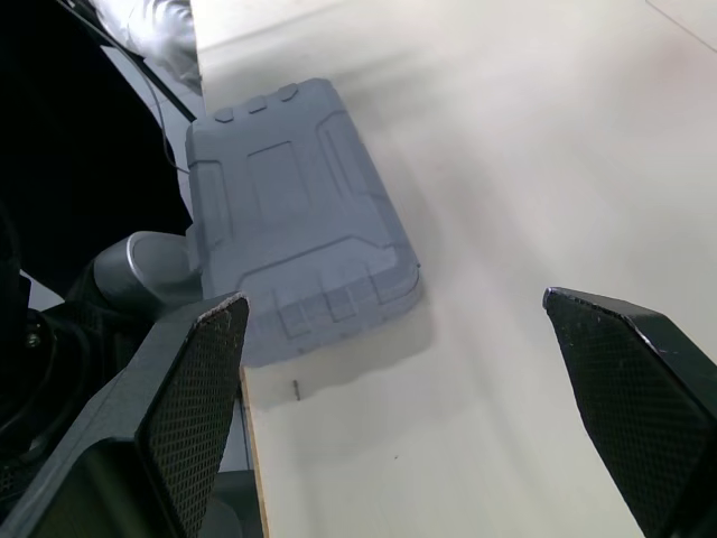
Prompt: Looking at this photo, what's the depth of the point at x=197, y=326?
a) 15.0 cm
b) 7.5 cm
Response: b

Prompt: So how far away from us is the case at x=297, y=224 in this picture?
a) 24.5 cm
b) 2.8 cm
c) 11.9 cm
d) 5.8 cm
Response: a

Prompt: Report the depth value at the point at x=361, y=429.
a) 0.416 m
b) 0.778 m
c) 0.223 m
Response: c

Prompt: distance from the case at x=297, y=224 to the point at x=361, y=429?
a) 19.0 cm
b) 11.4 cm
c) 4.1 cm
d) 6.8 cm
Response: b

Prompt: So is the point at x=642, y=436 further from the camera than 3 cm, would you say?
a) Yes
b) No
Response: a

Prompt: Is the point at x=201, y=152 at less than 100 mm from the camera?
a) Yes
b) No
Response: b

